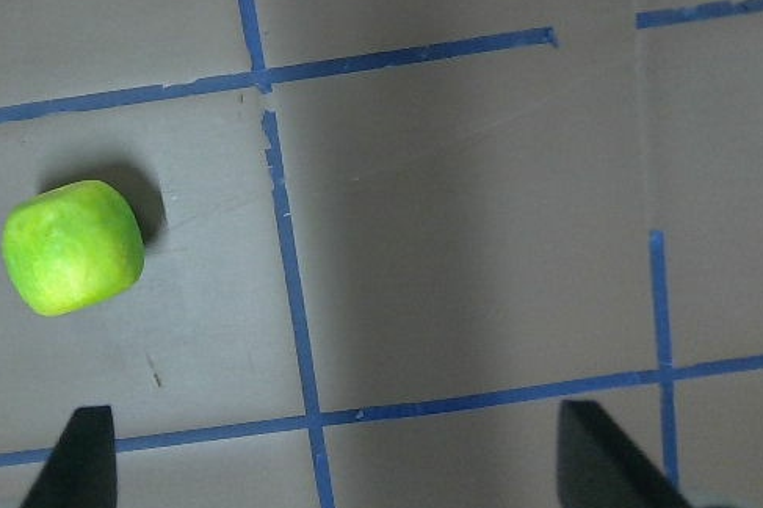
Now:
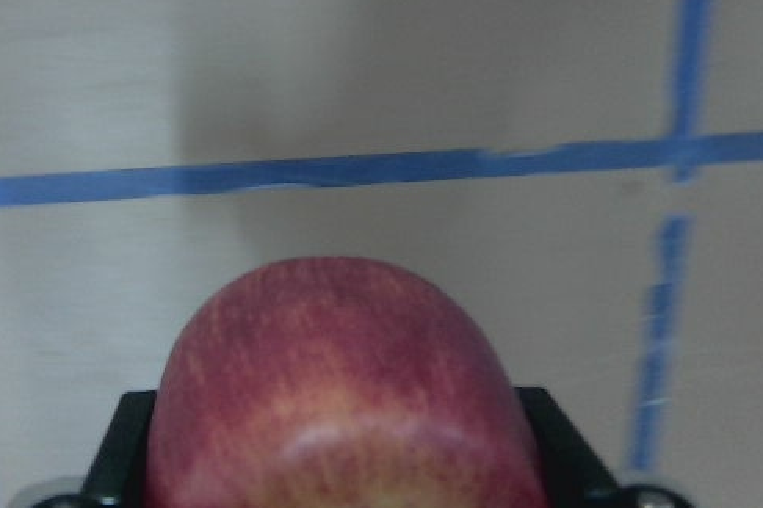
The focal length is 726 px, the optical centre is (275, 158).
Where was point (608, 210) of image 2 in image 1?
[231, 111]
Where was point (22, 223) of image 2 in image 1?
out of view
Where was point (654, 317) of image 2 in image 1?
[268, 167]
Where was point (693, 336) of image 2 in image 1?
[292, 176]
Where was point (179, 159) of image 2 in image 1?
[9, 102]
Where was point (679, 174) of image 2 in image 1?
[263, 89]
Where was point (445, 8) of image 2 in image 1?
[128, 16]
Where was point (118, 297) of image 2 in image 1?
out of view
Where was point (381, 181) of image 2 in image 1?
[112, 105]
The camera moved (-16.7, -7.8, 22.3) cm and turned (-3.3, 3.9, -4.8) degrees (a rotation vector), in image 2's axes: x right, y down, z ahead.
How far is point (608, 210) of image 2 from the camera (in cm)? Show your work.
In image 1: (231, 111)
Lens distortion: small
Corrected for the turn = (231, 111) rotated by (3.3, -3.9, 4.8) degrees = (187, 63)
Disparity in x = 187 − 608 = -421 px
Pixels from centre = 187 − 275 = -88 px
Depth = (focal length × move right − pixels from centre × move ahead) ÷ disparity = (726 × (-16.7) − (-88) × 22.3) ÷ (-421) = (-12124.2 − (-1962.4)) ÷ (-421) = -10161.8 ÷ (-421) = 24.1 cm
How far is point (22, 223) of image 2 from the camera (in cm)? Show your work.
In image 1: out of view, so can't triangulate
Depth by eye ≈ 23.6 cm
